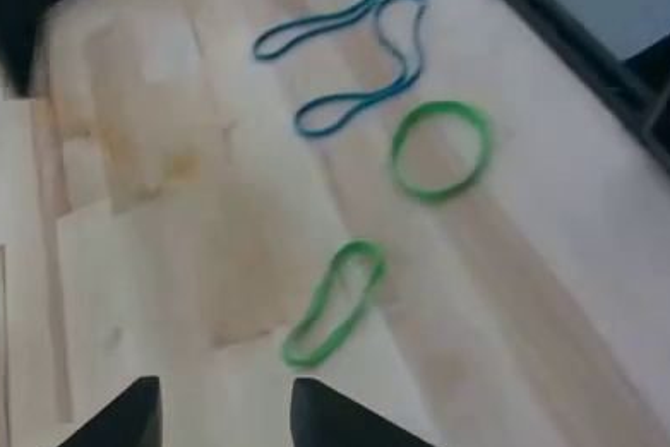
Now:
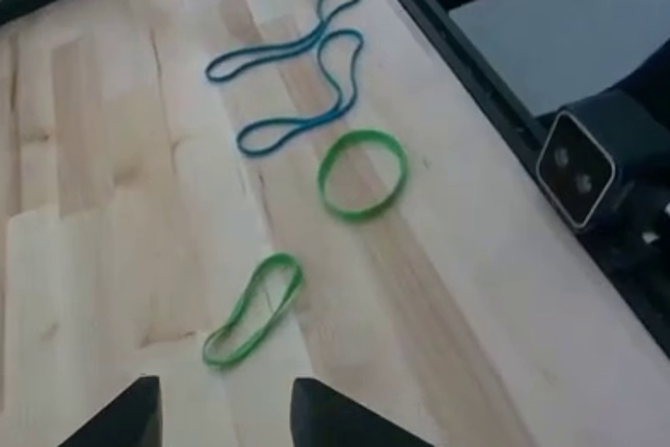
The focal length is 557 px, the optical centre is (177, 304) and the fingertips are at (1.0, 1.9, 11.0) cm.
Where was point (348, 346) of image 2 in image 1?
[439, 337]
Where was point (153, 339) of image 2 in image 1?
[226, 340]
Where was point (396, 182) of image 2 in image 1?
[478, 156]
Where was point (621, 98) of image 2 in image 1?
out of view
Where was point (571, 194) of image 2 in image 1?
out of view
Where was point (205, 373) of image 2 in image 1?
[287, 373]
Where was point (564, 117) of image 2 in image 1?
out of view
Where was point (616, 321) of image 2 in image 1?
out of view
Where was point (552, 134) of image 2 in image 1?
out of view
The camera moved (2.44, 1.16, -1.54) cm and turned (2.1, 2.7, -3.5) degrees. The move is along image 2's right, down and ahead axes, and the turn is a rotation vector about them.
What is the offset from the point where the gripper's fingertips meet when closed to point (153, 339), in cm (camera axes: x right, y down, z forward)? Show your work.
Match in image 1: (226, 340)
Lens distortion: small
Without the rotation = (226, 340) rotated by (-2.1, -2.7, 3.5) degrees = (197, 363)
Shift in x = 197 - 153 = 44 px
Pixels from centre = 197 - 177 = 20 px
Depth = (focal length × move right - pixels from centre × move ahead) / shift = (557 × 2.44 - 20 × (-1.54)) / 44 = (1359.08 - (-30.8)) / 44 = 1389.88 / 44 = 31.6 cm
Right of the camera = (x - centre x) × depth / focal length = (153 - 177) × 31.6 / 557 = -1.4 cm
Down from the camera = (y - centre y) × depth / focal length = (339 - 304) × 31.6 / 557 = 2.0 cm
Offset = (right, down, depth) - fingertips = (-1.4, 2.0, 31.6) - (1.0, 1.9, 11.0) = (-2.4, 0.1, 20.6) cm
If I closed now, would that point be between the fingertips? no
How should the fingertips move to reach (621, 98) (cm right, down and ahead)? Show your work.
Match in image 1: out of view, so can't triangulate
Estimated depth ≈ 23.7 cm
Right of the camera ≈ 19.1 cm
Down from the camera ≈ -8.9 cm
Offset = (right, down, depth) - fingertips = (19.1, -8.9, 23.7) - (1.0, 1.9, 11.0) = (18.1, -10.8, 12.7) cm
If I closed now, would that point be between the fingertips? no
